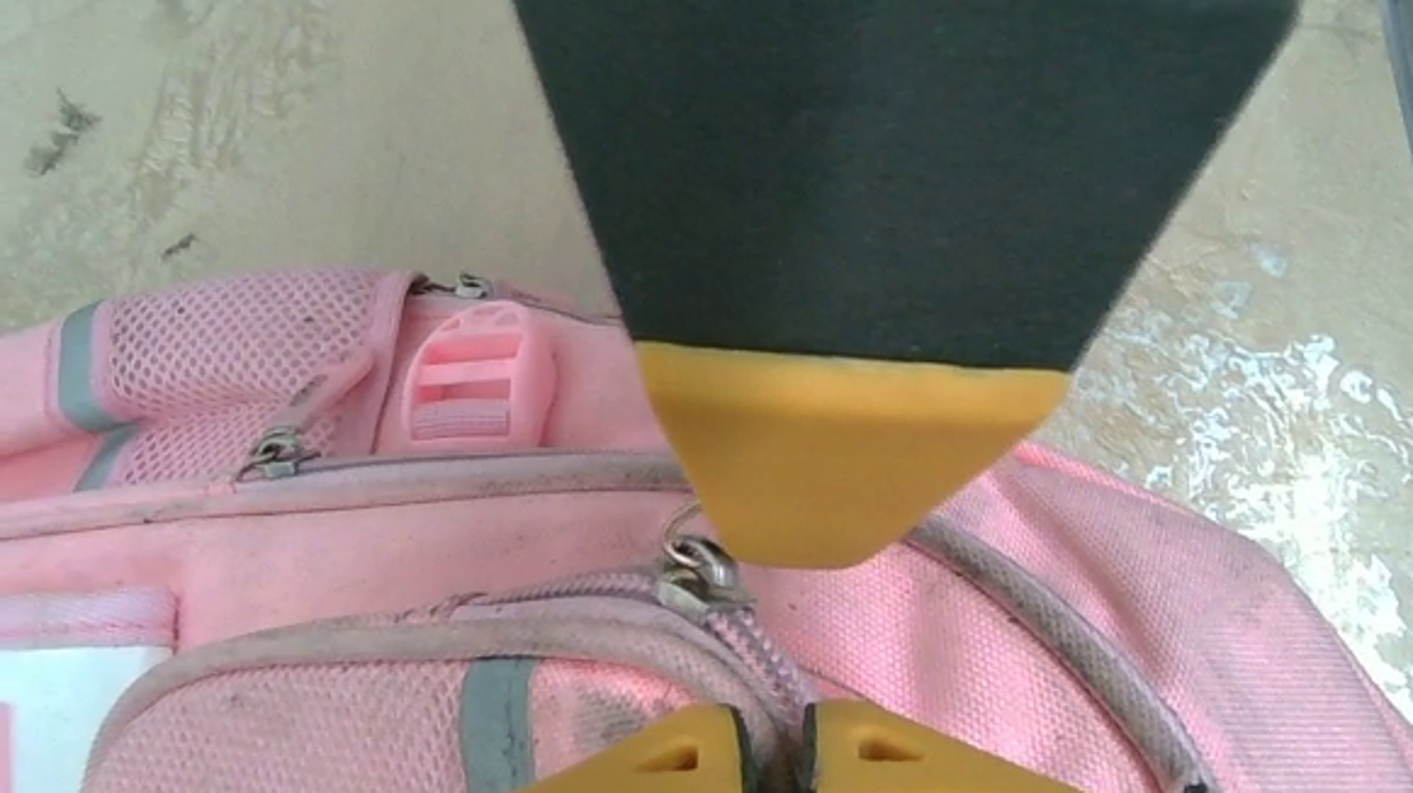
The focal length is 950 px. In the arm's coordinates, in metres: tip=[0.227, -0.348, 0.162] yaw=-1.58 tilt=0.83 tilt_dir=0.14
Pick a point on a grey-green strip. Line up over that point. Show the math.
Grey-green strip: at (79, 405)
Where the gripper would land: (868, 753)
Error right in the image ≈ -0.186 m
Error up in the image ≈ 0.076 m
Image right, in the arm's axes = (cos(yaw), sin(yaw)) = (cos(-1.58), sin(-1.58)) = (-0.009, -1.000)
Image up, in the arm's axes = (-sin(yaw), cos(yaw)) = (1.000, -0.009)
Move = error right * image right + error up * image up = -0.186 * (-0.009, -1.000) + 0.076 * (1.000, -0.009) = (0.078, 0.185) m
New position = tip + move = (0.227, -0.348) + (0.078, 0.185) = (0.305, -0.163) m
Distance to move = sqrt(0.078^2 + 0.185^2) = 0.201 m
Lined up already (within 0.02 m)? 0.201 >= 0.02, so no
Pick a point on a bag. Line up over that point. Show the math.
Bag: at (397, 492)
Where the gripper would land: (868, 753)
Error right in the image ≈ -0.080 m
Error up in the image ≈ 0.044 m
Image right, in the arm's axes = (cos(yaw), sin(yaw)) = (cos(-1.58), sin(-1.58)) = (-0.009, -1.000)
Image up, in the arm's axes = (-sin(yaw), cos(yaw)) = (1.000, -0.009)
Move = error right * image right + error up * image up = -0.080 * (-0.009, -1.000) + 0.044 * (1.000, -0.009) = (0.045, 0.080) m
New position = tip + move = (0.227, -0.348) + (0.045, 0.080) = (0.272, -0.268) m
Distance to move = sqrt(0.045^2 + 0.080^2) = 0.092 m
Lined up already (within 0.02 m)? 0.092 >= 0.02, so no
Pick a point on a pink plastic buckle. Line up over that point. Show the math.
Pink plastic buckle: at (511, 383)
Where the gripper would land: (868, 753)
Error right in the image ≈ -0.070 m
Error up in the image ≈ 0.072 m
Image right, in the arm's axes = (cos(yaw), sin(yaw)) = (cos(-1.58), sin(-1.58)) = (-0.009, -1.000)
Image up, in the arm's axes = (-sin(yaw), cos(yaw)) = (1.000, -0.009)
Move = error right * image right + error up * image up = -0.070 * (-0.009, -1.000) + 0.072 * (1.000, -0.009) = (0.073, 0.069) m
New position = tip + move = (0.227, -0.348) + (0.073, 0.069) = (0.300, -0.279) m
Distance to move = sqrt(0.073^2 + 0.069^2) = 0.100 m
Lined up already (within 0.02 m)? 0.100 >= 0.02, so no
